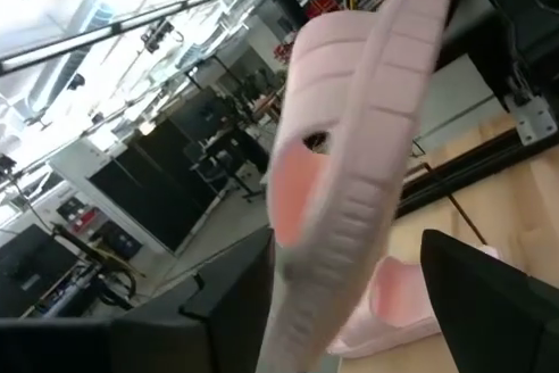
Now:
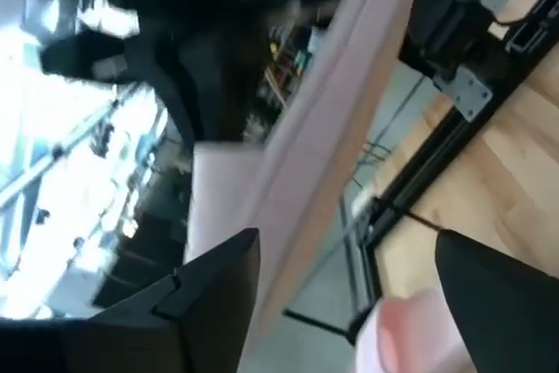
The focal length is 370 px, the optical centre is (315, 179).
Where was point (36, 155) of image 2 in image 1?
[97, 22]
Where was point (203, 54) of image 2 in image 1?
moved
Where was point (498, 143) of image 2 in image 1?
[542, 173]
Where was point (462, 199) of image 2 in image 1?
[487, 209]
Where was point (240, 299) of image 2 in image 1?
on the gripper
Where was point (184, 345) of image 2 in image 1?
on the gripper
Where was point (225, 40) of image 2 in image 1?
moved
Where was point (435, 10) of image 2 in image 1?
[544, 30]
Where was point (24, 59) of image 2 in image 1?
out of view
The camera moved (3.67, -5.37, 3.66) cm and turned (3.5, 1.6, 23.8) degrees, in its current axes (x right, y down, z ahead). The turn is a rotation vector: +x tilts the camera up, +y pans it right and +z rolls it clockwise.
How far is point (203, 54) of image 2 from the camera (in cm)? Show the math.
In image 1: it moved, so can't triangulate
Depth by eye ≈ 18.1 cm
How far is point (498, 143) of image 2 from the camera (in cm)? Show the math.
In image 1: (542, 173)
Lens distortion: small
Corrected for the turn = (542, 173) rotated by (-3.5, -1.6, -23.8) degrees = (510, 108)
Shift in y = 108 − 143 = -35 px
Pixels from centre = 108 − 179 = -71 px
Depth = (focal length × move down − pixels from centre × move ahead) / shift = (370 × (-5.37) − (-71) × 3.66) / (-35) = (-1986.9 − (-259.86)) / (-35) = -1727.04 / (-35) = 49.3 cm
